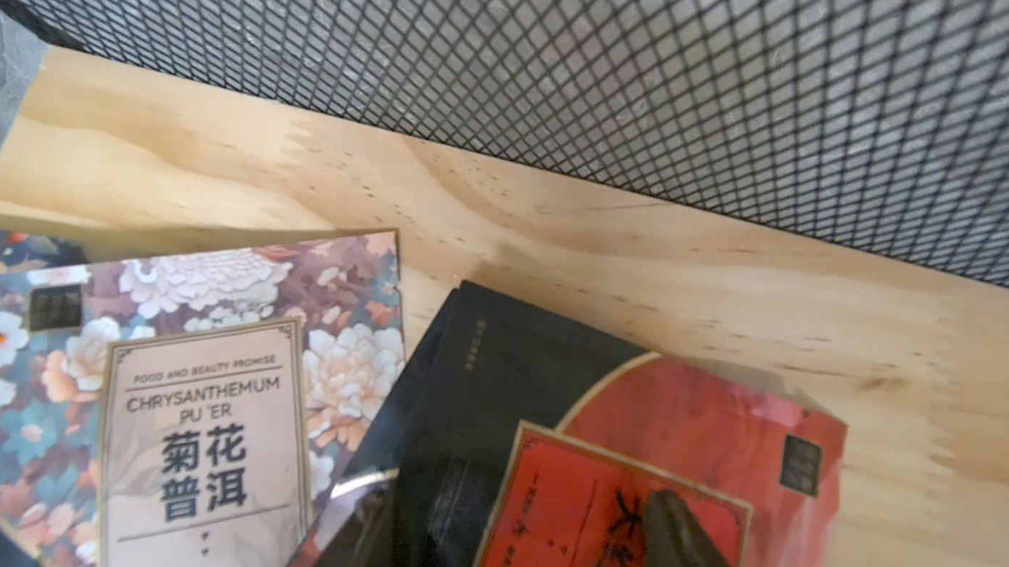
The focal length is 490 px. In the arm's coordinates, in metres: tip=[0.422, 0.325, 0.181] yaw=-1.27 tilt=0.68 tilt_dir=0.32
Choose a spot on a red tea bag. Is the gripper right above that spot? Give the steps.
Red tea bag: at (689, 427)
Going straight down, the gripper lands at: (516, 518)
Offset right in the image ≈ 0.034 m
Offset up in the image ≈ 0.017 m
Image right, in the arm's axes = (cos(yaw), sin(yaw)) = (cos(-1.27), sin(-1.27)) = (0.296, -0.955)
Image up, in the arm's axes = (-sin(yaw), cos(yaw)) = (0.955, 0.296)
Move = offset right * image right + offset up * image up = 0.034 * (0.296, -0.955) + 0.017 * (0.955, 0.296) = (0.026, -0.027) m
Target = tip + move = (0.422, 0.325) + (0.026, -0.027) = (0.448, 0.298) m
Distance to move = sqrt(0.026^2 + (-0.027)^2) = 0.037 m
Lined up (within 0.02 m)? 0.037 >= 0.02, so no
